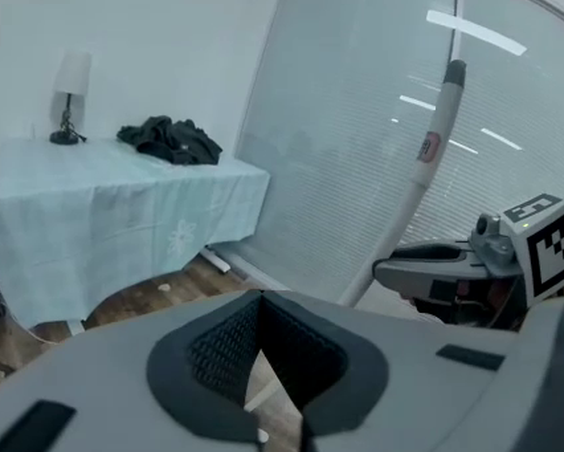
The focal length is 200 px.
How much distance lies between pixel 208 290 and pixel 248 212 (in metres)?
0.558

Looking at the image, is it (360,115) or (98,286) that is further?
(360,115)

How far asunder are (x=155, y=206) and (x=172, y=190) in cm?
8.0

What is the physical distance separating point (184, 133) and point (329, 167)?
2.548 feet

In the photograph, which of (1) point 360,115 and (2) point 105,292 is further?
(1) point 360,115

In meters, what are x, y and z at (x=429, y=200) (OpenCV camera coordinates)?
(0.740, -0.101, 0.897)

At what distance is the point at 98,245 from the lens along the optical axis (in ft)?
1.466

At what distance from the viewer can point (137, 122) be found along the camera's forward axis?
802 millimetres

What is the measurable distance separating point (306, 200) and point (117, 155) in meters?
0.977

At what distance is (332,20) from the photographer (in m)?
0.772

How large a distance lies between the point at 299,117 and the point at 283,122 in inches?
4.09

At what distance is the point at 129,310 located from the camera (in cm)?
84.8

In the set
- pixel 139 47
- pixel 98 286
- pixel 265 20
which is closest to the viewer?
pixel 98 286

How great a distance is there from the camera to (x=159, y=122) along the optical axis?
2.748 feet

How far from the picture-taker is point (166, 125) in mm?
861

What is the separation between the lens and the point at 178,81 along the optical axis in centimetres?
86.2

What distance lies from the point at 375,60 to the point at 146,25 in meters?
1.189

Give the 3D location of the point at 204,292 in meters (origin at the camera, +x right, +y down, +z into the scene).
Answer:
(-0.470, 0.424, 1.184)

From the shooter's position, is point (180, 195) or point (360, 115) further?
point (360, 115)

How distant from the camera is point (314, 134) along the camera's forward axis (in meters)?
1.038

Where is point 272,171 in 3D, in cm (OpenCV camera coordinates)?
(-5.9, -33.7, 121.2)

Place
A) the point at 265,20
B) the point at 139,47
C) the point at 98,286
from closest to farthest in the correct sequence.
the point at 98,286 → the point at 139,47 → the point at 265,20

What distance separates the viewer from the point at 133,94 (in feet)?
2.307
